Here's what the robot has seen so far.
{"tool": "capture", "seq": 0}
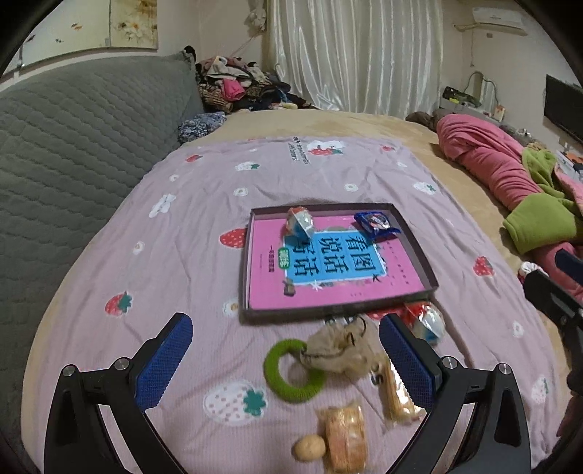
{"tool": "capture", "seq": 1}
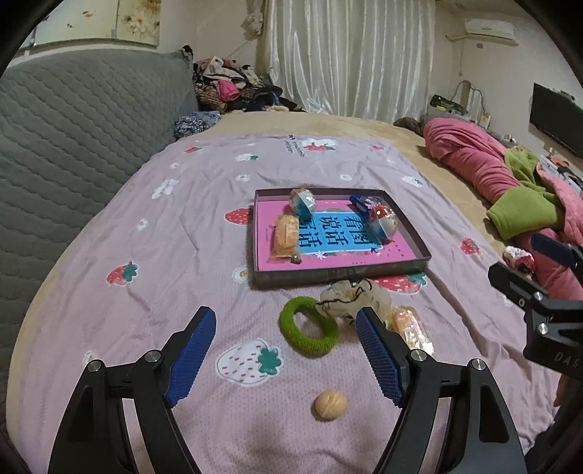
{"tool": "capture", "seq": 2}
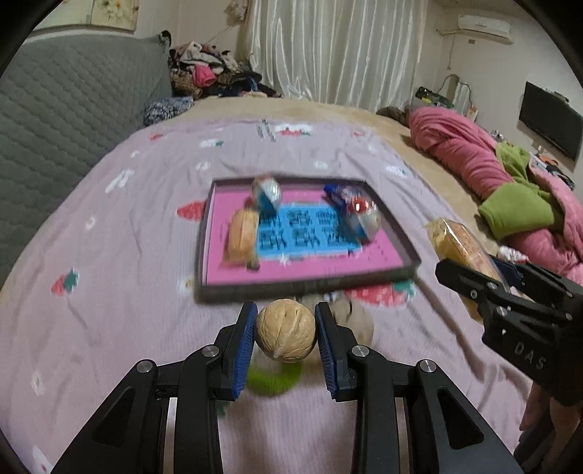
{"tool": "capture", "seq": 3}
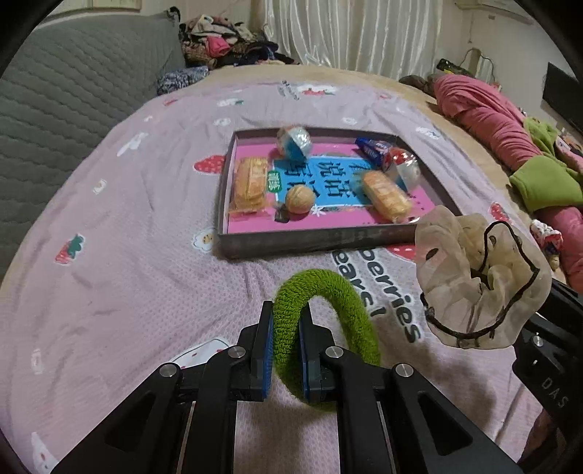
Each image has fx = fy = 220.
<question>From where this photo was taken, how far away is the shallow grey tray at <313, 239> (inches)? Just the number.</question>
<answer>8.6</answer>
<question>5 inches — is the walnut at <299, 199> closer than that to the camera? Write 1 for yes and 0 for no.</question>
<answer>0</answer>
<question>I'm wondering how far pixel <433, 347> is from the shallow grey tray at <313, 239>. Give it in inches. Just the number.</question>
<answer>6.1</answer>
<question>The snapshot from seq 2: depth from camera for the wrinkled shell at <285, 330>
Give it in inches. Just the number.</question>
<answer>3.8</answer>
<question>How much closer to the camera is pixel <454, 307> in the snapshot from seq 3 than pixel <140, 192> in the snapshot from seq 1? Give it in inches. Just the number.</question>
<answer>16.2</answer>
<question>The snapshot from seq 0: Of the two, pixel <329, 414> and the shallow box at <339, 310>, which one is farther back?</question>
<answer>shallow box at <339, 310></answer>
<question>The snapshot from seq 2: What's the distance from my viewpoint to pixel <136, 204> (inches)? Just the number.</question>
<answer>13.9</answer>
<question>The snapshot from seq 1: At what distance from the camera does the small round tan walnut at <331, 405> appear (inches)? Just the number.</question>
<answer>7.1</answer>
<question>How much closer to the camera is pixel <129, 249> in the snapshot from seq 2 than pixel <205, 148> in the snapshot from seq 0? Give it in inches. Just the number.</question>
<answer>19.9</answer>
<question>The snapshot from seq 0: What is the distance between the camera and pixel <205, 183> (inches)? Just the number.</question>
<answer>22.6</answer>
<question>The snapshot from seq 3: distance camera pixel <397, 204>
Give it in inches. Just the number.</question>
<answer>9.3</answer>
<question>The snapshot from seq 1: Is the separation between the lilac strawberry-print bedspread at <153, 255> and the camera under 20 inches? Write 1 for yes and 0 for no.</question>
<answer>1</answer>
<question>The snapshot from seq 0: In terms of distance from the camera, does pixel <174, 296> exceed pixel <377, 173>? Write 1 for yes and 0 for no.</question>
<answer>0</answer>
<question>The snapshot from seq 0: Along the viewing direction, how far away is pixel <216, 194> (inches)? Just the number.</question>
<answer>20.9</answer>
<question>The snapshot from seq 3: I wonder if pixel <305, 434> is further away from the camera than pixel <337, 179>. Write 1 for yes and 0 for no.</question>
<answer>0</answer>
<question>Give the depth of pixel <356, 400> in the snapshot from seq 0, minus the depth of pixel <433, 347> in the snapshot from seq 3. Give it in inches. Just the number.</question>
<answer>2.3</answer>
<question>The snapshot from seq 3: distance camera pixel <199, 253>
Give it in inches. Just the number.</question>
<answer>8.7</answer>
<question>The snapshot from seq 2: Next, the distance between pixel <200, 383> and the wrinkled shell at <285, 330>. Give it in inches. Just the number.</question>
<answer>1.8</answer>
